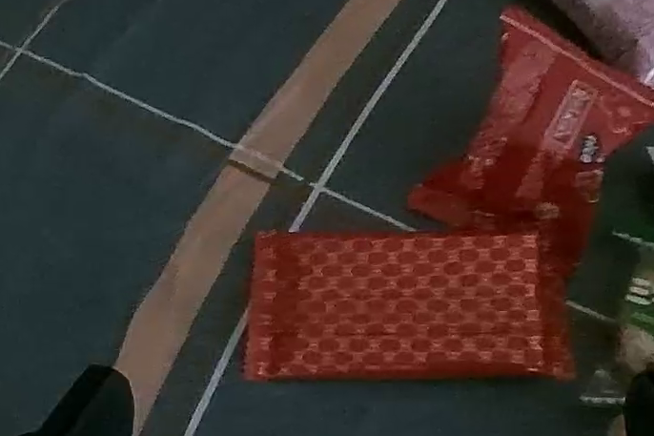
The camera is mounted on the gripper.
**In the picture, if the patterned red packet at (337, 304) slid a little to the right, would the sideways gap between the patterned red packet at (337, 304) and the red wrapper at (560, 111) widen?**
no

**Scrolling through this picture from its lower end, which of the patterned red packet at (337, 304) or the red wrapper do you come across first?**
the patterned red packet

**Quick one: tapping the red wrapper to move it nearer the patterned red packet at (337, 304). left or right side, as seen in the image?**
right

